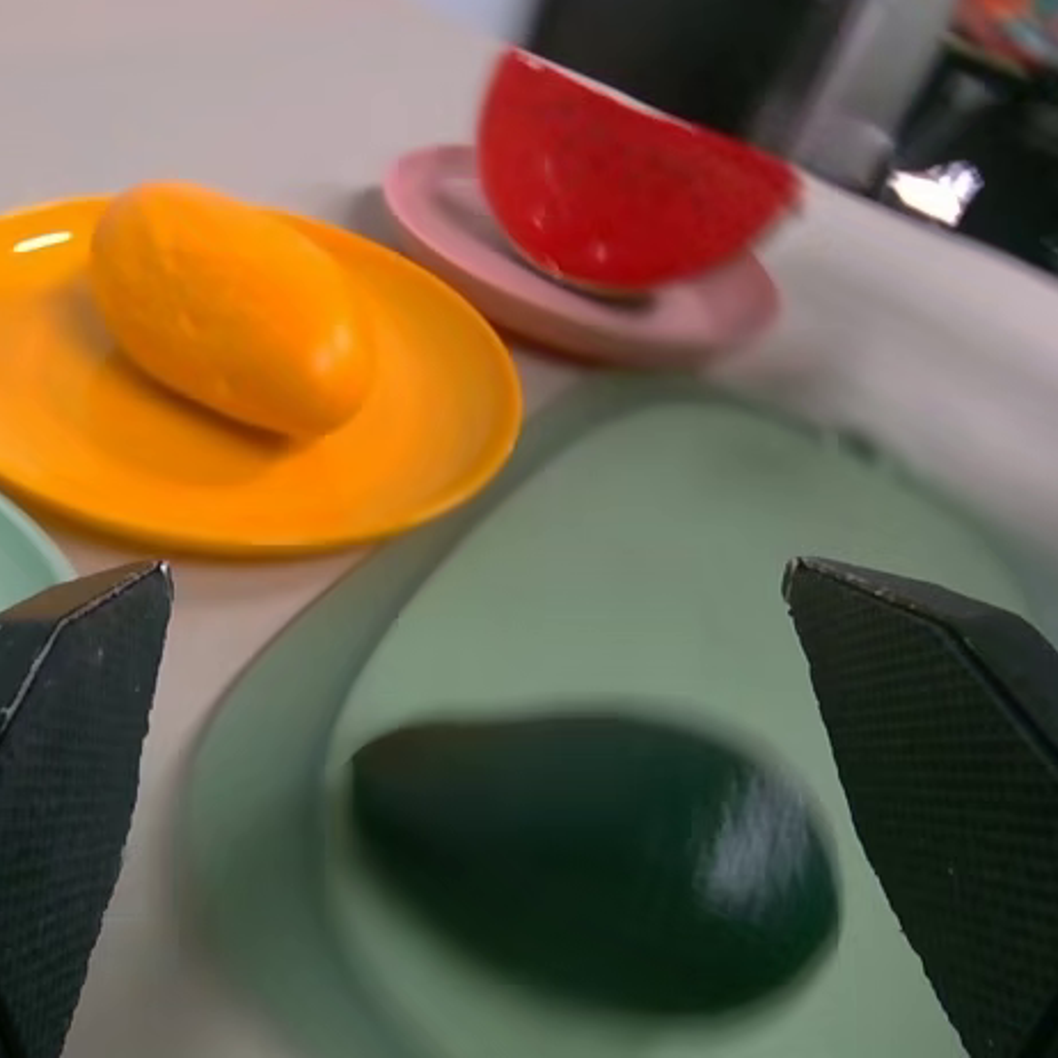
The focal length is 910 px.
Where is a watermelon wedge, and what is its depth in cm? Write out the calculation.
Pixel: (619, 198)
Edge pixels: (479, 139), (744, 251)
Apparent size = √((744 - 479)² + (251 - 139)²) = 288 px
Actual size ≈ 12.9 cm
Distance from the camera = focal length × actual size / apparent size = 910 × 12.9 / 288 = 40.8 cm
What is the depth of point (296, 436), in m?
0.258
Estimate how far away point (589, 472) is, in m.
0.294
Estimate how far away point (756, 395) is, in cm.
36.8
